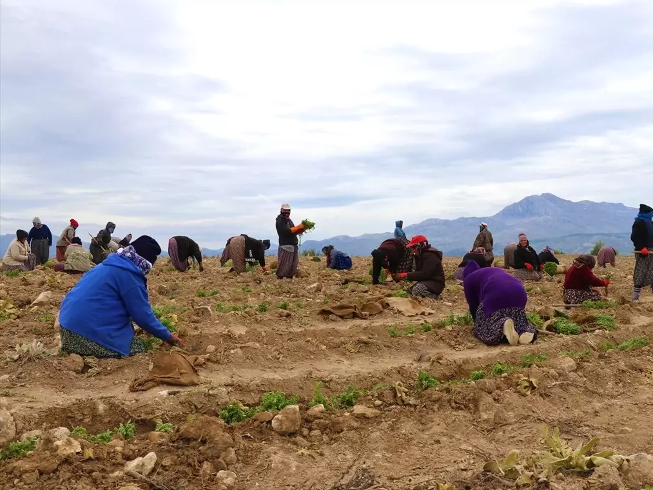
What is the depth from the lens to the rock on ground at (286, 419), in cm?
460.5
